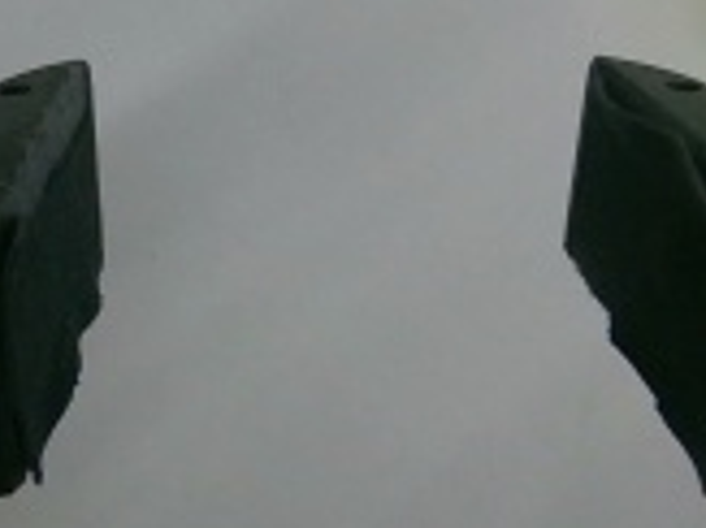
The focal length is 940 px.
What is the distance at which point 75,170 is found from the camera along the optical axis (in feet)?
0.314

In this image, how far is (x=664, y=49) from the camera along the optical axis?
0.239 meters

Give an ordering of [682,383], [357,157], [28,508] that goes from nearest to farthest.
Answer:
[682,383] → [28,508] → [357,157]

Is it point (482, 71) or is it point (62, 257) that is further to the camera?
point (482, 71)

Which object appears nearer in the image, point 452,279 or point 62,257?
point 62,257

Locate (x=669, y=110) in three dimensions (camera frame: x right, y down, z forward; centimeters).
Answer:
(3.1, -1.5, 9.3)

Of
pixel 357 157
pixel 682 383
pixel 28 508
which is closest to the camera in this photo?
pixel 682 383

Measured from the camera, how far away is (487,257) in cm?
22.4

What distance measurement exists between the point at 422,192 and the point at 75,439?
95mm

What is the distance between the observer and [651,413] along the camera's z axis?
0.754 feet

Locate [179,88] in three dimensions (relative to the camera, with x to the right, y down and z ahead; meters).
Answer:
(-0.040, -0.040, 0.211)

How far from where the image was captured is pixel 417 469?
216 mm

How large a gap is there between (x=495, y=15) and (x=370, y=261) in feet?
0.227

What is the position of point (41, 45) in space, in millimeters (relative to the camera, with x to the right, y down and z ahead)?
(-71, -49, 204)

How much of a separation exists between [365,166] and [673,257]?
134 millimetres

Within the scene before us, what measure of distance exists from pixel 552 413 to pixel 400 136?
0.073m

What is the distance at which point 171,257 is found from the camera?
20.7 cm

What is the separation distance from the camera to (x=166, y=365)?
20.5 cm

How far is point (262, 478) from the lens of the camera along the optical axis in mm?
208

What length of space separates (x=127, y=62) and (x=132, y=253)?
44 millimetres

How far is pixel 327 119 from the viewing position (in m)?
0.218

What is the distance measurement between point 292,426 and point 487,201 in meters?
0.069

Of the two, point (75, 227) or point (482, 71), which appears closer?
point (75, 227)
